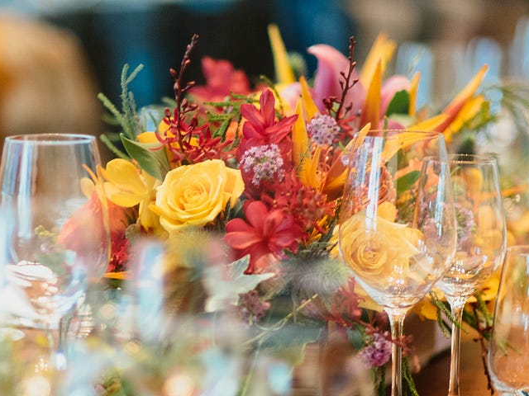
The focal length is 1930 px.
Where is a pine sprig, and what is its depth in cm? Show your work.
Location: (122, 114)
Endpoints: (117, 155), (127, 65)
Size in pixels = sqrt((127 - 117)**2 + (155 - 65)**2) = 91 px
Actual size ~ 6.7 cm
Distance from the camera = focal length * actual size / size in pixels = 1930 * 6.7 / 91 = 142.1 cm
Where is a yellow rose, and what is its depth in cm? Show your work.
Location: (197, 195)
Endpoints: (157, 213), (240, 173)
Size in pixels = sqrt((240 - 157)**2 + (213 - 173)**2) = 92 px
Actual size ~ 6.4 cm
Distance from the camera = focal length * actual size / size in pixels = 1930 * 6.4 / 92 = 134.3 cm
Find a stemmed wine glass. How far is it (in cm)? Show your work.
Location: (54, 223)
Endpoints: (48, 134), (61, 369)
Size in pixels = sqrt((61 - 48)**2 + (369 - 134)**2) = 235 px
Actual size ~ 15.8 cm
Distance from the camera = focal length * actual size / size in pixels = 1930 * 15.8 / 235 = 129.8 cm
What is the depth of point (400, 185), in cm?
134.3
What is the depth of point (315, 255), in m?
1.347
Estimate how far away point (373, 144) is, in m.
1.304
